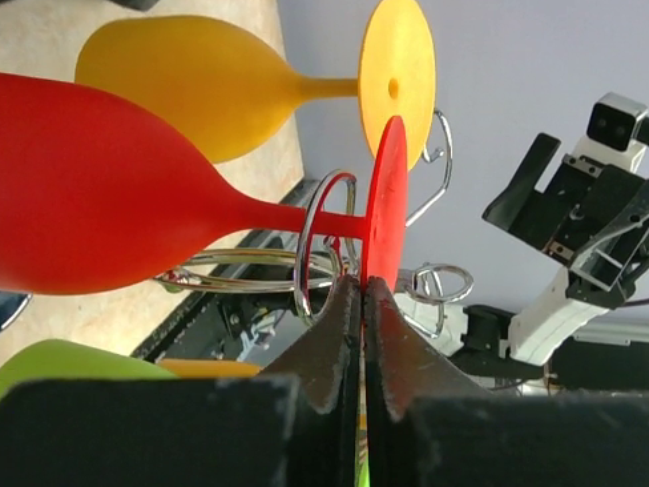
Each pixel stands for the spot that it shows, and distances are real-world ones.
distance the spot at 170,257 to the spot at 326,355: 10 centimeters
viewer distance to the spot at 23,471: 3 centimeters
the spot at 451,325 depth: 75 centimeters
